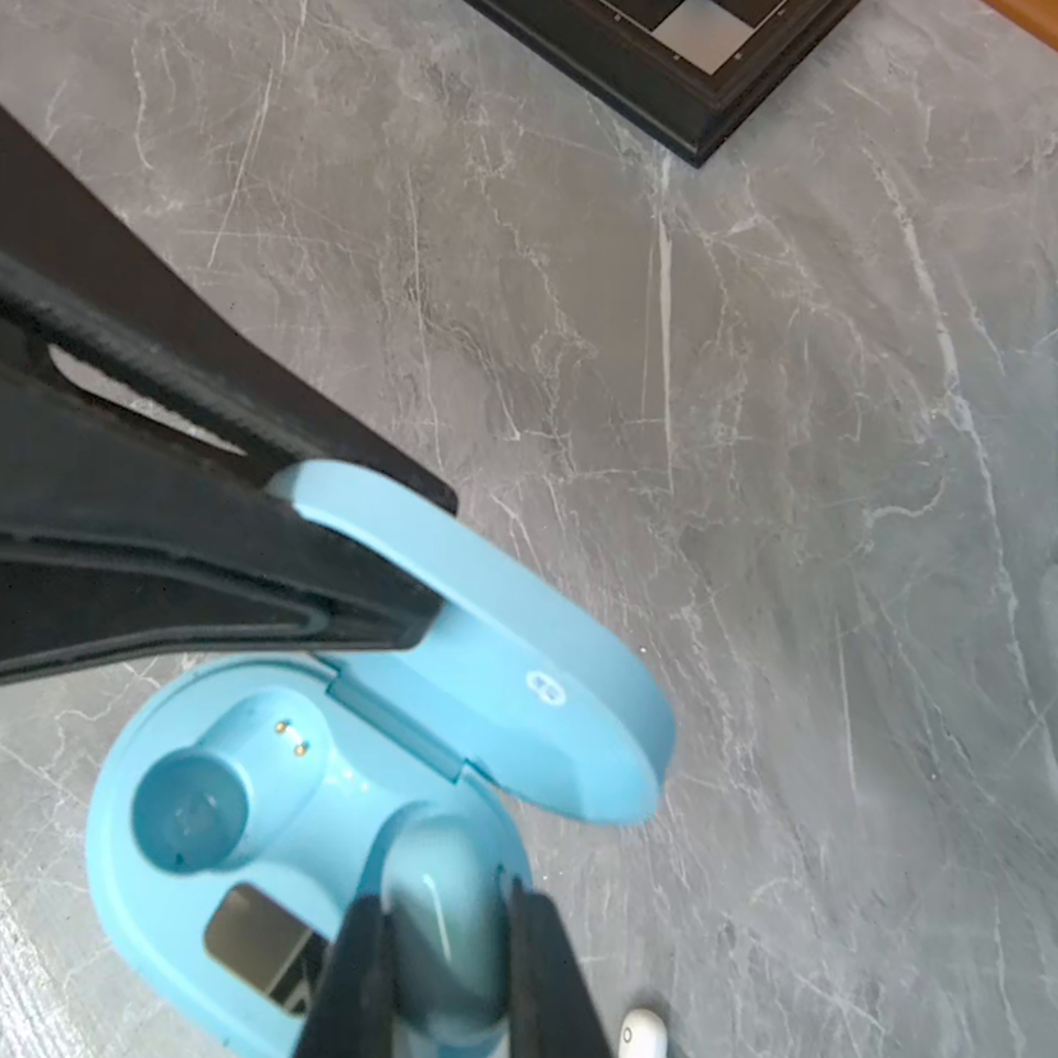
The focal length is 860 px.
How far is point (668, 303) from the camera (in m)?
0.403
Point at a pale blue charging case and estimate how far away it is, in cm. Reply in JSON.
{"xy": [316, 777], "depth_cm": 11.1}
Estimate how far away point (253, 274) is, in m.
0.412
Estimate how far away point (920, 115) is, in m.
0.441
